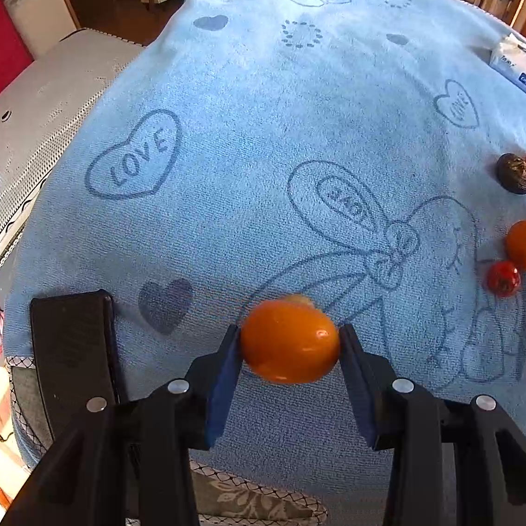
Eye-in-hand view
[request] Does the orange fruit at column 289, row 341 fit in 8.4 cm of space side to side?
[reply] yes
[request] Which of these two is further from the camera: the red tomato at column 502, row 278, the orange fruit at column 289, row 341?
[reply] the red tomato
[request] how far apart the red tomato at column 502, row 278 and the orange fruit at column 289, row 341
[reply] 16.0 cm
